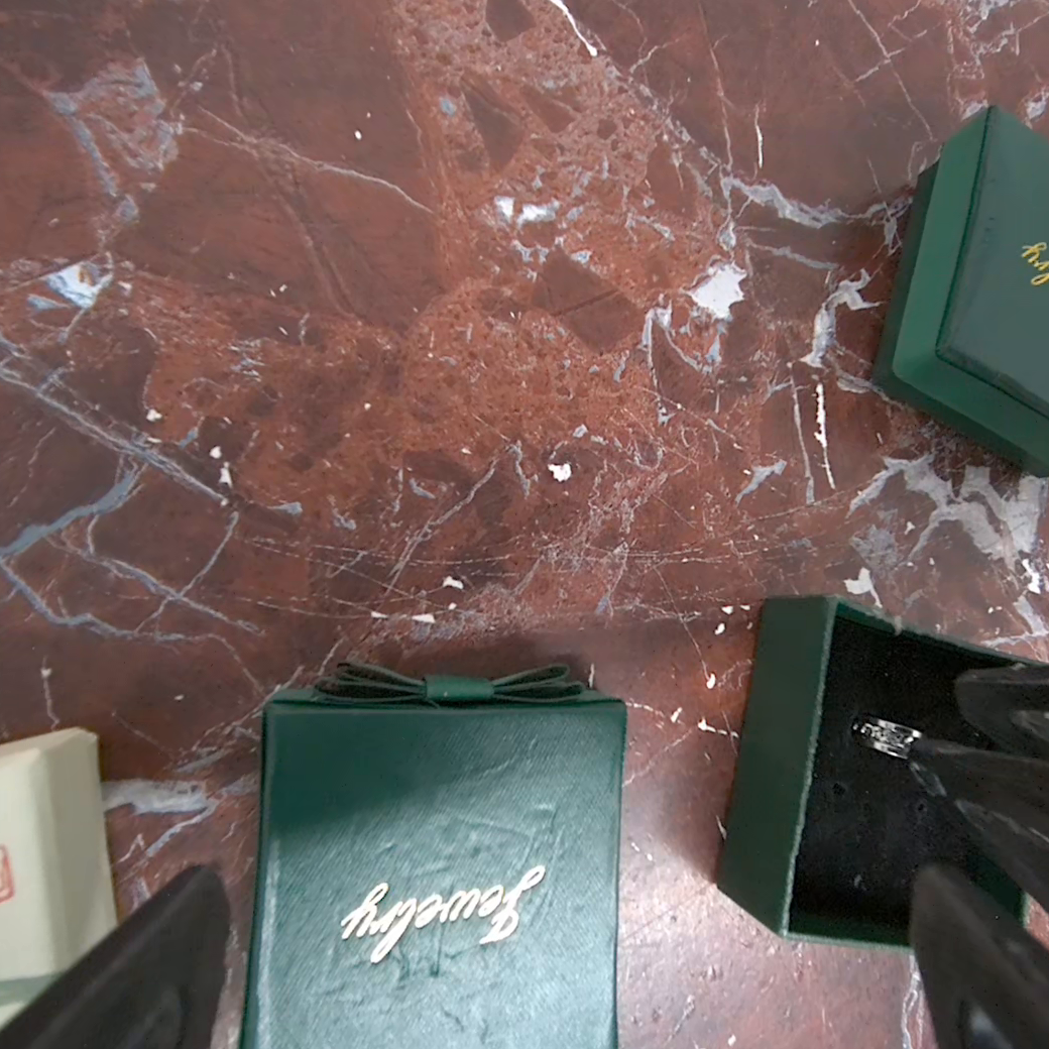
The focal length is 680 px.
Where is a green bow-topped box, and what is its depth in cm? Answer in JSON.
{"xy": [435, 925], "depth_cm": 15.0}
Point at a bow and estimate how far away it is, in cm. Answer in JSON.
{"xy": [361, 682], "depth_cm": 15.9}
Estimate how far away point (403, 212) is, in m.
0.186
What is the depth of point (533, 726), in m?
0.161
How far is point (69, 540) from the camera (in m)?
0.154
